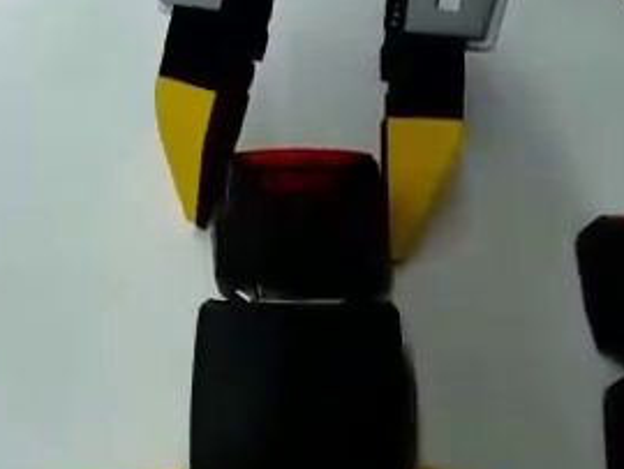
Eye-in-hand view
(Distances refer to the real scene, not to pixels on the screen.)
Input: Now find how far point (264, 229) is from point (287, 35).
Output: 126 mm
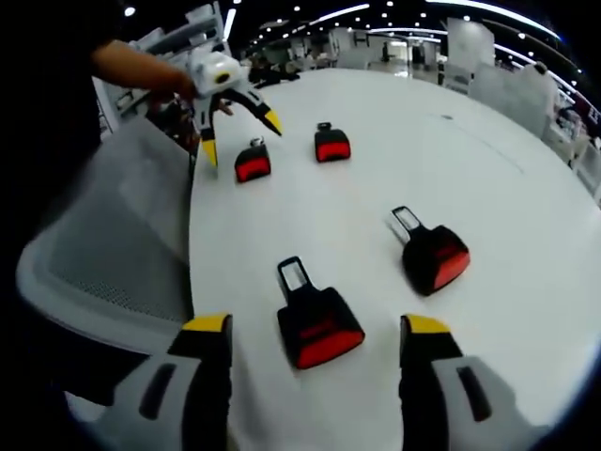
Input: Now find how far point (307, 370) is from point (265, 78).
Output: 1382 mm
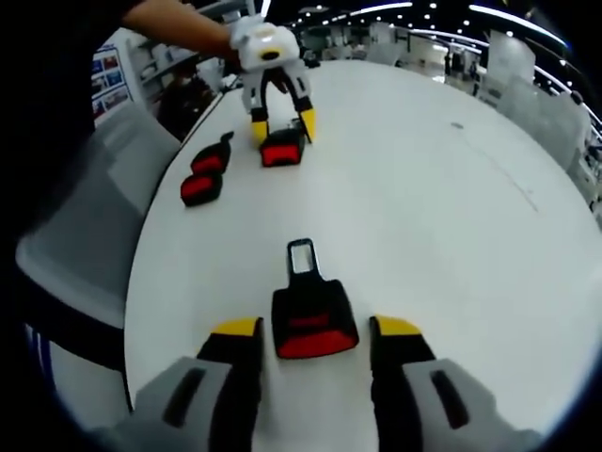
Input: Now find how far point (150, 153) is from point (270, 265).
Output: 382 mm
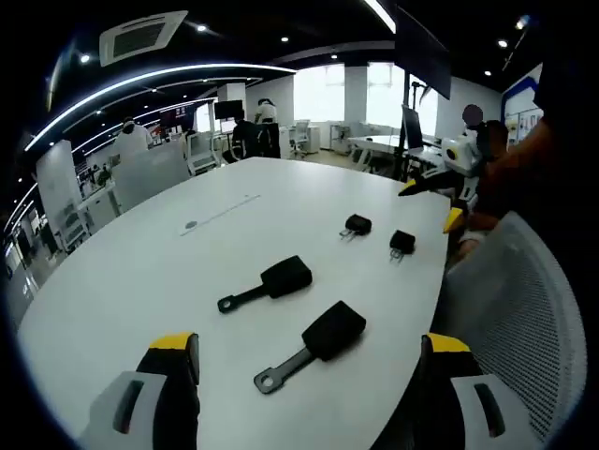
Input: Now find how far point (293, 297) is from point (284, 119).
Output: 6047 mm
